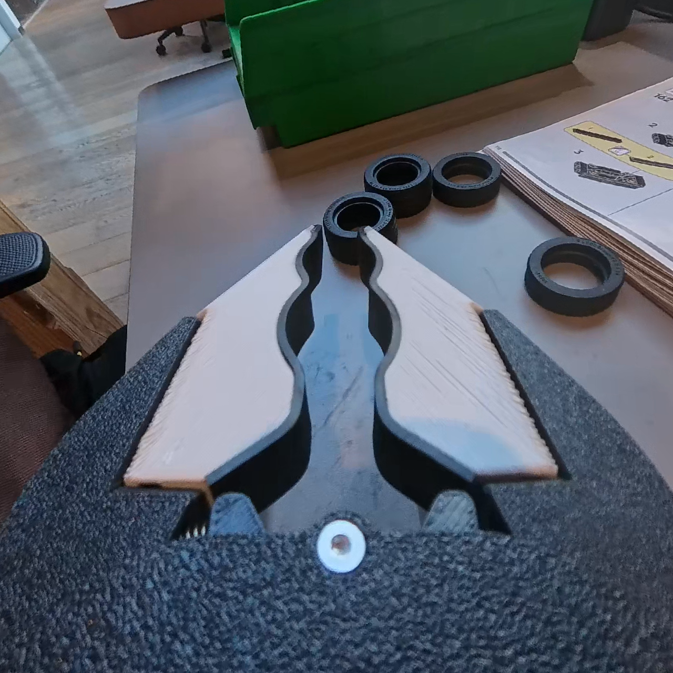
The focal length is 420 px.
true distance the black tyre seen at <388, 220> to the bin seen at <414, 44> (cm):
15.9
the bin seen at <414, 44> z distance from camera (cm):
28.1
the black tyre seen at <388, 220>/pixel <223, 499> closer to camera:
pixel <223, 499>
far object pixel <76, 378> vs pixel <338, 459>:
pixel <76, 378>
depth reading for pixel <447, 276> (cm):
23.0
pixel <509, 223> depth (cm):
24.3
